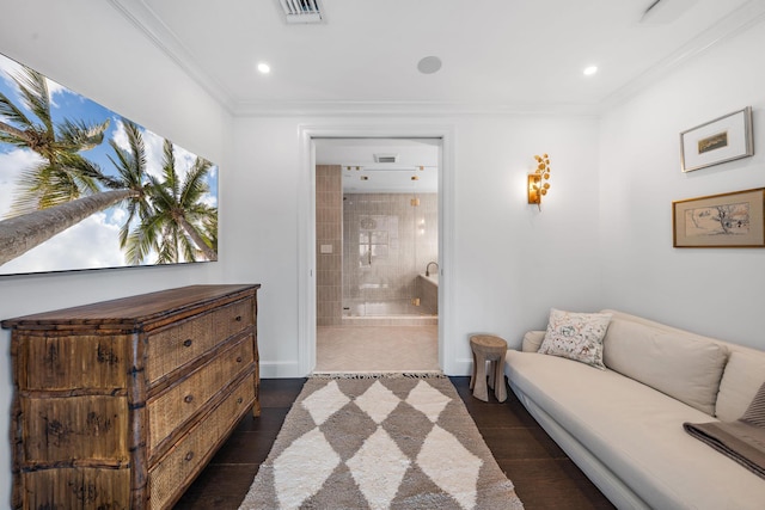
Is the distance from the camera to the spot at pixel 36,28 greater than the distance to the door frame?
no
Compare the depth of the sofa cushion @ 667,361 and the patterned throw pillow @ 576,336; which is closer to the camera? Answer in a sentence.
Between the patterned throw pillow @ 576,336 and the sofa cushion @ 667,361, the nearer to the camera turns out to be the sofa cushion.
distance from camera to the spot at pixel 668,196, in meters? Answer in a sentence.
The depth of the spot at pixel 668,196 is 2.48 m.
